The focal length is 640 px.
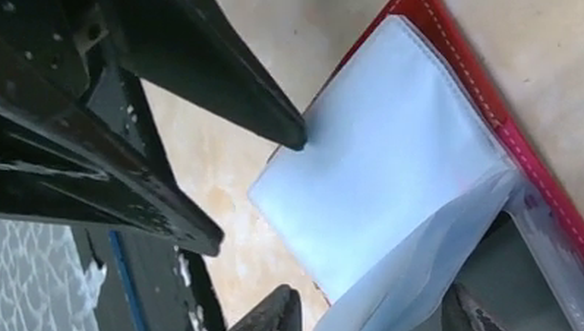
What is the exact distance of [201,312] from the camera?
1.050 ft

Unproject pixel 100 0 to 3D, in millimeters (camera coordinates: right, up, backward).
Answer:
(-60, 52, -217)

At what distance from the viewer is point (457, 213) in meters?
0.16

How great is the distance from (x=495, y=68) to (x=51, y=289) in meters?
0.39

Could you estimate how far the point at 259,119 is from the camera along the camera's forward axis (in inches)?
8.46

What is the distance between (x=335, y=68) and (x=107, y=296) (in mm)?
238

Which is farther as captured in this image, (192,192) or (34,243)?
(34,243)

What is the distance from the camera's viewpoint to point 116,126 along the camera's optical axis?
1.241 feet

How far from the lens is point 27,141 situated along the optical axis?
0.609ft

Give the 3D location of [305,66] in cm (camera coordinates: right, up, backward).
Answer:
(0.6, 3.7, -24.6)

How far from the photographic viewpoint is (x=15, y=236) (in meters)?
0.53

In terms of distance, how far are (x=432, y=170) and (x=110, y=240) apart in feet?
0.82

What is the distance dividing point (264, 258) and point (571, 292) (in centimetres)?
15.4

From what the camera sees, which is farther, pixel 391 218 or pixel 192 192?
pixel 192 192

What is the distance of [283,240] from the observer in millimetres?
240

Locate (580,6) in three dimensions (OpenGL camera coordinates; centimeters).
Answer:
(7.4, 4.1, -15.6)

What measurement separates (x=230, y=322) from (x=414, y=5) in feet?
0.57

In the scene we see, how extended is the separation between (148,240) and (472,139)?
0.750 ft

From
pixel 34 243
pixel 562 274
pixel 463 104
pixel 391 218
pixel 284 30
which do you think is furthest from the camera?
pixel 34 243

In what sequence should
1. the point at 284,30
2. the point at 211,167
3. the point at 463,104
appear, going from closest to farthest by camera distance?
the point at 463,104, the point at 284,30, the point at 211,167

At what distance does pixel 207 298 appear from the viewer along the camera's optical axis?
0.32 meters

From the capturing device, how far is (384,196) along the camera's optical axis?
0.659ft

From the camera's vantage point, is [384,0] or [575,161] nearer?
[575,161]
